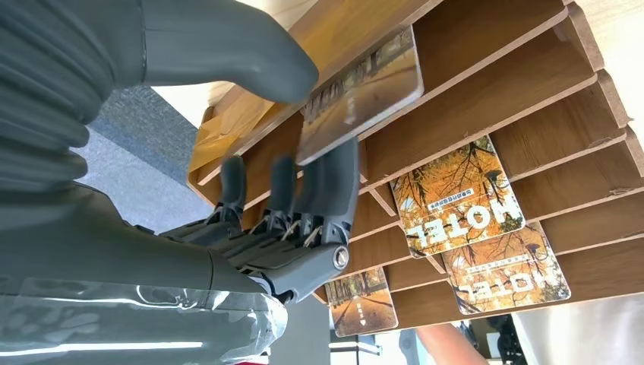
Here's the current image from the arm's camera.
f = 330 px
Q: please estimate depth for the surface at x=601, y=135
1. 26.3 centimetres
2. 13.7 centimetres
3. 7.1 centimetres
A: 2
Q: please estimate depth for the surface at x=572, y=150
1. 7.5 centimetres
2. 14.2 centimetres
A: 2
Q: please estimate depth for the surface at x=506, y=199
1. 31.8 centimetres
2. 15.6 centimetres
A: 2
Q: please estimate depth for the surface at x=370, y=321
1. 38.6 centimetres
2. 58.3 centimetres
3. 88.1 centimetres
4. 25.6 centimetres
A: 4
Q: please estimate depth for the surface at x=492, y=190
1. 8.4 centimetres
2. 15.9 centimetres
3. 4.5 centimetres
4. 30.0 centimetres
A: 2
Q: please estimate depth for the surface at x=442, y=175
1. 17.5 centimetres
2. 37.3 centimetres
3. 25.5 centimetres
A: 1
